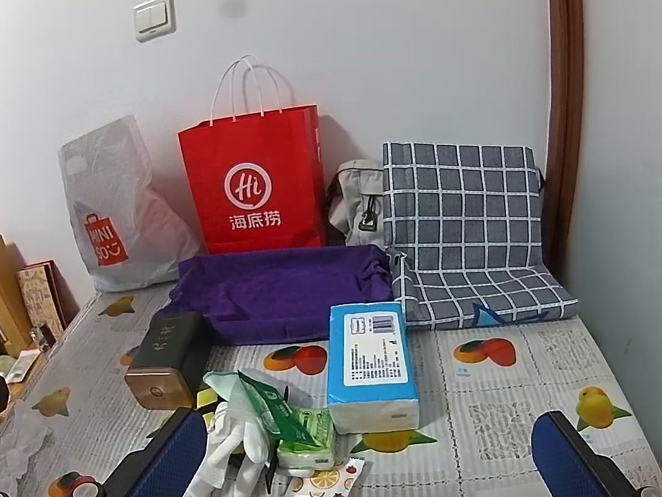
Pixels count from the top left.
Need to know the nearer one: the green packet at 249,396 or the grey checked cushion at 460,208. green packet
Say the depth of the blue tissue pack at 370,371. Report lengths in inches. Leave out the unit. 15.3
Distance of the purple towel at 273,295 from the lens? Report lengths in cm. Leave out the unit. 61.0
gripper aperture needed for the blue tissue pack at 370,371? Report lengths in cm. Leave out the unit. 8.7
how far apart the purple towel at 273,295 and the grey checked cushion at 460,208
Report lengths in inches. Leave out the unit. 13.1
